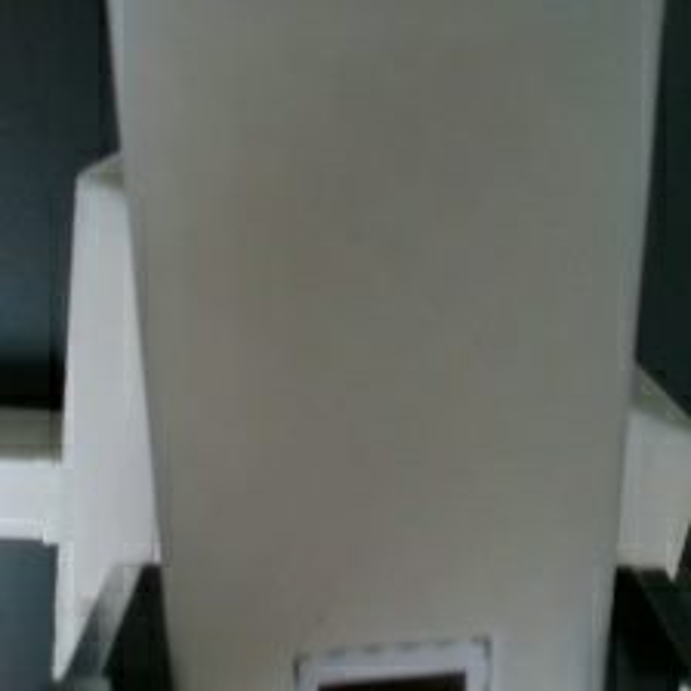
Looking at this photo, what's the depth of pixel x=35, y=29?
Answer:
Approximately 19.9 cm.
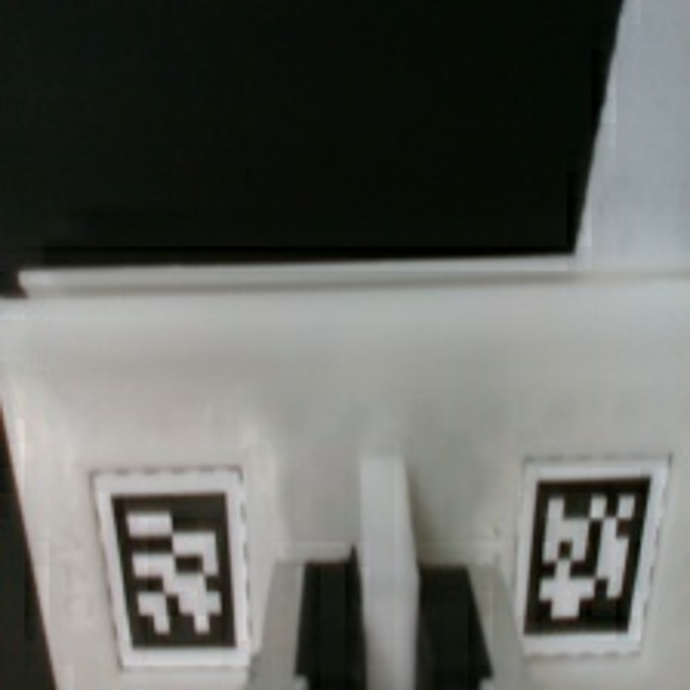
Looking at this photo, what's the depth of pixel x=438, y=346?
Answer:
Approximately 10.2 cm.
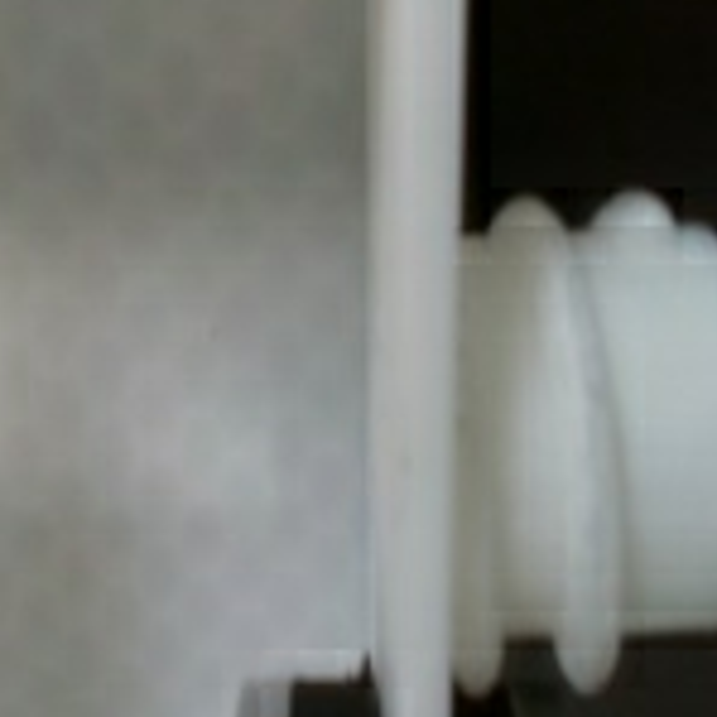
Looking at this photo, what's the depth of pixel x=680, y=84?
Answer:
Approximately 9.2 cm.
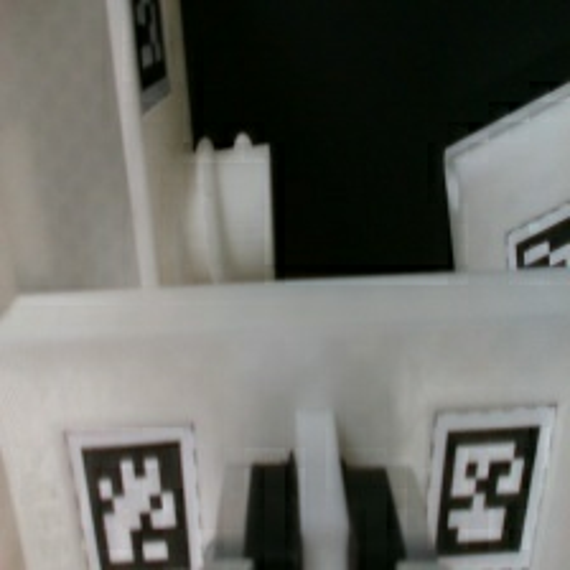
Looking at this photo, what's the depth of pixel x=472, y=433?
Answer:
Approximately 7.3 cm.
